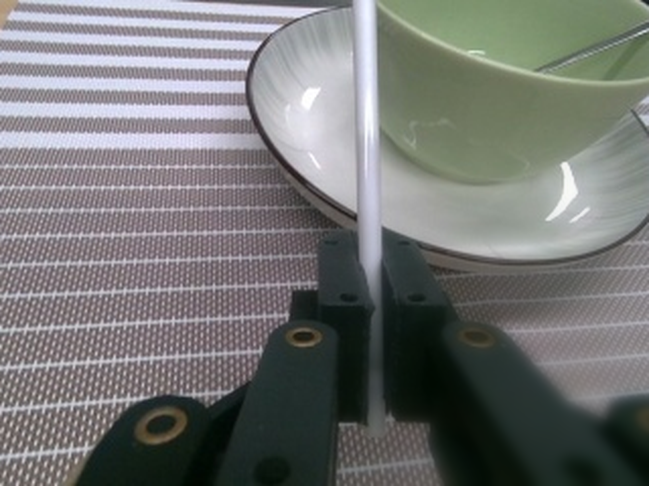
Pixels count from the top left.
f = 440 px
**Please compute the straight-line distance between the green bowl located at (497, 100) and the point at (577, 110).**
0.025 m

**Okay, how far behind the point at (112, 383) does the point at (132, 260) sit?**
0.028 m

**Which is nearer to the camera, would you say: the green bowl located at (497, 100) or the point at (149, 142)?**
the green bowl located at (497, 100)

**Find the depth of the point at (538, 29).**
0.209 m

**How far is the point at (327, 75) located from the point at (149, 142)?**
0.096 m

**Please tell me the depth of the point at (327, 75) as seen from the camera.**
0.228 m

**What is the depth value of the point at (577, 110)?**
0.138 m

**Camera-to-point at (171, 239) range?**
0.168 m

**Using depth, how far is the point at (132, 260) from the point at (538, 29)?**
0.209 m

